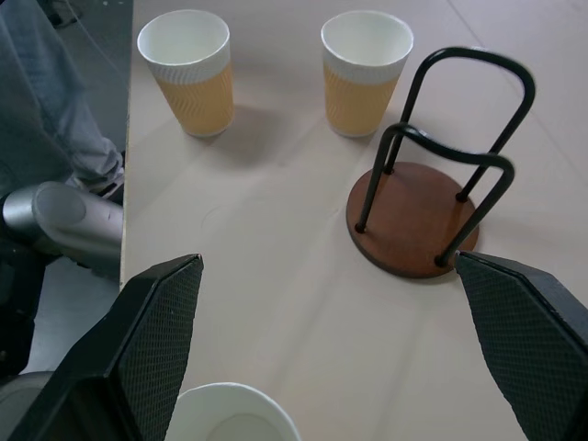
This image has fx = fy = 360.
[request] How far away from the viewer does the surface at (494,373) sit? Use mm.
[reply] 83 mm
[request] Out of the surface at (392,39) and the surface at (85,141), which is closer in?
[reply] the surface at (392,39)
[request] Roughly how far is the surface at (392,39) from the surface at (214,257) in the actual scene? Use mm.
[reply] 235 mm
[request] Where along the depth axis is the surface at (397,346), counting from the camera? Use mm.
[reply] 249 mm
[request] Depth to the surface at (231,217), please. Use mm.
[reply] 302 mm
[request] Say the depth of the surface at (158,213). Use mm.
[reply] 305 mm
